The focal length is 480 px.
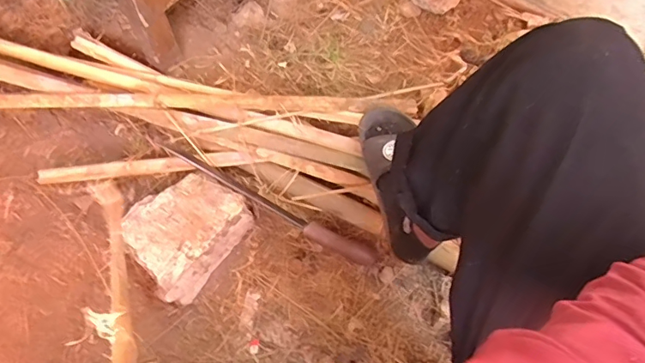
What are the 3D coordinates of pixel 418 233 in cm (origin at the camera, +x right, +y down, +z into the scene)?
(13.8, 7.5, 68.8)

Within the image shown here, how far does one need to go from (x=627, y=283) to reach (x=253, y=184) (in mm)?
670

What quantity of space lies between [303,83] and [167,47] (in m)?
0.280

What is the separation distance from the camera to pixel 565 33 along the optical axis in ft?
1.212

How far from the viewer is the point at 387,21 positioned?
3.328 ft

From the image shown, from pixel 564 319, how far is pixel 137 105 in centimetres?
78.1

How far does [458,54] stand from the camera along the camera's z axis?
986 millimetres

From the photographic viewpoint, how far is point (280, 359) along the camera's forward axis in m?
0.787

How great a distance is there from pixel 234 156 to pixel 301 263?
226 millimetres

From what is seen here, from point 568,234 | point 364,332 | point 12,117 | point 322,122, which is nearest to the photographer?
point 568,234

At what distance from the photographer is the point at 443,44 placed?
3.306ft

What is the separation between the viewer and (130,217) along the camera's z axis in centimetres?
81.8

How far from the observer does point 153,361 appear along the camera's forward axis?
789mm

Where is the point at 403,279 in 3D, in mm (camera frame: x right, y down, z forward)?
(142, 171, 842)

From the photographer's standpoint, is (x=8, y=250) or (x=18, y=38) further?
(x=18, y=38)

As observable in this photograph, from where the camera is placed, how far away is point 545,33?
38.5 centimetres

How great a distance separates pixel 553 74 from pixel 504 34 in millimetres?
686

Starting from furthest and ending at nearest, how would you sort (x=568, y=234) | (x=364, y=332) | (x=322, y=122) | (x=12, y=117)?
(x=12, y=117), (x=322, y=122), (x=364, y=332), (x=568, y=234)

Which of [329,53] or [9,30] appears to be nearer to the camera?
[329,53]

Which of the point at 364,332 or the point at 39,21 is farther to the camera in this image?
the point at 39,21

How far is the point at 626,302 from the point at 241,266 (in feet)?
2.194

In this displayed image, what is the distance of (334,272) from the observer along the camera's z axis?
847 mm

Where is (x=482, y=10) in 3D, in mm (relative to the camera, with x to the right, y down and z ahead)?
(339, -362, 1024)
